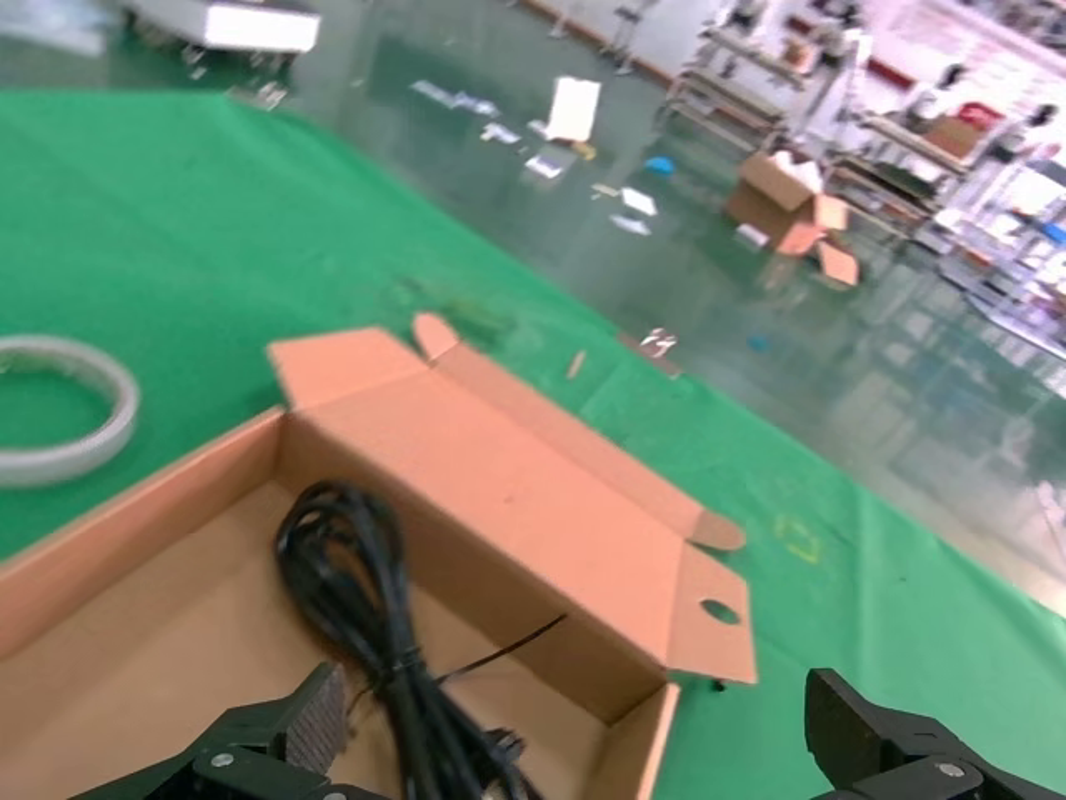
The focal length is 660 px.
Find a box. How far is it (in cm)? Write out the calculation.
Location: (768, 200)
Edge pixels: (738, 184), (823, 234)
Apparent span = √((823 - 738)² + (234 - 184)²) = 99 px
Physical span ≈ 63.0 cm
Depth = focal length · physical span / apparent span = 660 · 63.0 / 99 = 420.0 cm
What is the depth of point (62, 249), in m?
0.436
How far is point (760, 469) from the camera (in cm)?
59.9
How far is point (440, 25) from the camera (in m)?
5.025
